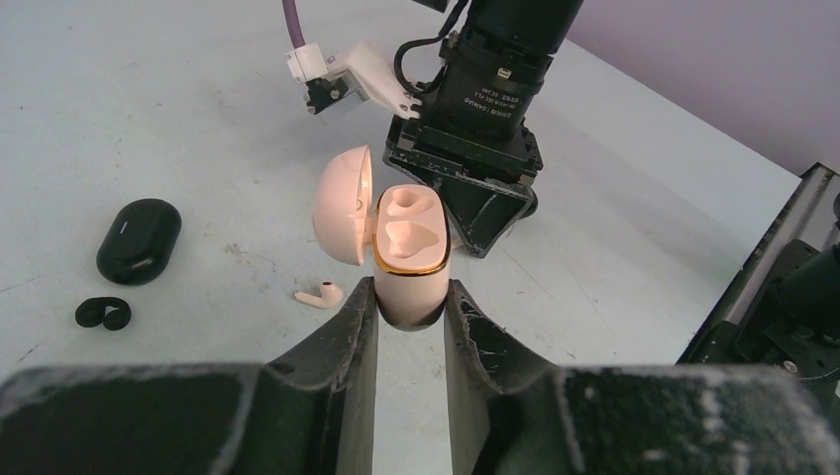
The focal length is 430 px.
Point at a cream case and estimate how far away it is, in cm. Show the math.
Pixel: (403, 230)
Edges: (329, 164), (445, 295)
Span in the image = √((445 − 329)² + (295 − 164)²) = 175 px
Actual span ≈ 5.1 cm
Distance from the camera = focal length × actual span ÷ span in the image = 430 × 5.1 ÷ 175 = 12.5 cm
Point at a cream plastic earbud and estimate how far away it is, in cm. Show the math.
Pixel: (331, 297)
Edges: (304, 303), (341, 289)
Span in the image = √((341 − 304)² + (303 − 289)²) = 40 px
Actual span ≈ 2.6 cm
Distance from the camera = focal length × actual span ÷ span in the image = 430 × 2.6 ÷ 40 = 27.9 cm
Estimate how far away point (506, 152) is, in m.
0.264
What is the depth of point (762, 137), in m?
0.584
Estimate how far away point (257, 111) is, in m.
0.410
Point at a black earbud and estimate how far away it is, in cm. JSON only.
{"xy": [91, 312], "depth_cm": 24.7}
